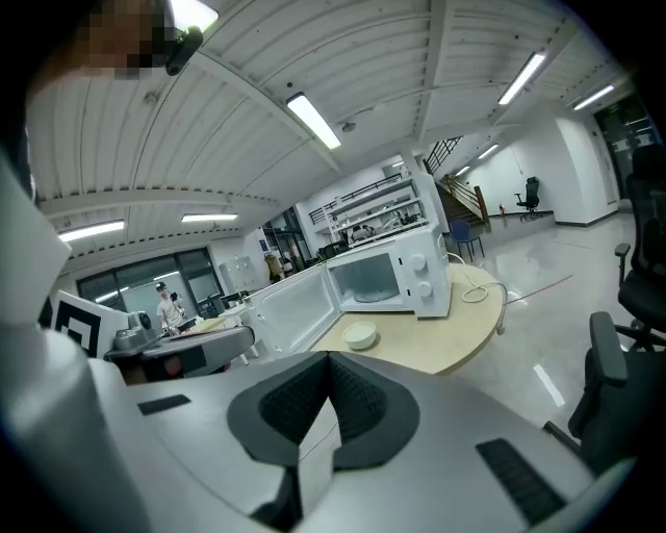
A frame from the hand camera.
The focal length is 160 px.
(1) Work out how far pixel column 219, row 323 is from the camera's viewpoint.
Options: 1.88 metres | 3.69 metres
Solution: 1.88 metres
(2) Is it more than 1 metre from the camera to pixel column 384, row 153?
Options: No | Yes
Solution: Yes
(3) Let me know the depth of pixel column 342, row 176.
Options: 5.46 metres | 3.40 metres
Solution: 3.40 metres
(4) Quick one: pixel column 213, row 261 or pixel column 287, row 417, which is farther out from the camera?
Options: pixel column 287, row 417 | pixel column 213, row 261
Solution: pixel column 213, row 261
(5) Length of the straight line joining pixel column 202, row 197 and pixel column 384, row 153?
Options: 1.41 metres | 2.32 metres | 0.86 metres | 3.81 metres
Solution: 3.81 metres
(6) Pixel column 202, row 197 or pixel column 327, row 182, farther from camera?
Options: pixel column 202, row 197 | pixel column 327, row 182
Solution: pixel column 327, row 182
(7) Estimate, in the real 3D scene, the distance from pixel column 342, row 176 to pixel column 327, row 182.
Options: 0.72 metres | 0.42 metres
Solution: 0.42 metres
